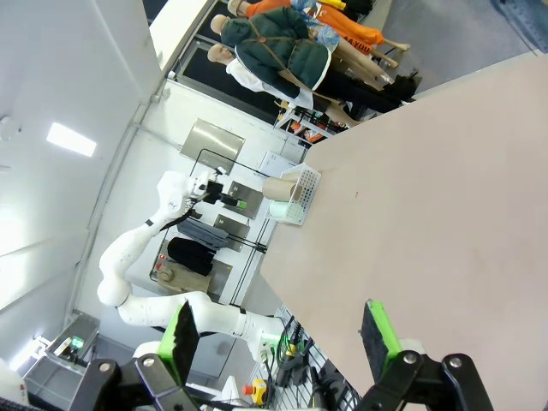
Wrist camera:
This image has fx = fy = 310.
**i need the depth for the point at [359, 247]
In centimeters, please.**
The point at [359, 247] sits about 65.4 centimeters away.

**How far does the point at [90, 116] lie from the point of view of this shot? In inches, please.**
Maybe 102.5 inches.

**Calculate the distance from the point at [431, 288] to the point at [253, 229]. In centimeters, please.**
414.7 centimeters

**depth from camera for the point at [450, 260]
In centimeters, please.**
The depth is 39.5 centimeters.

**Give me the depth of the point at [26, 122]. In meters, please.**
1.631 meters from the camera.

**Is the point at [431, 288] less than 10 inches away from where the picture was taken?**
No

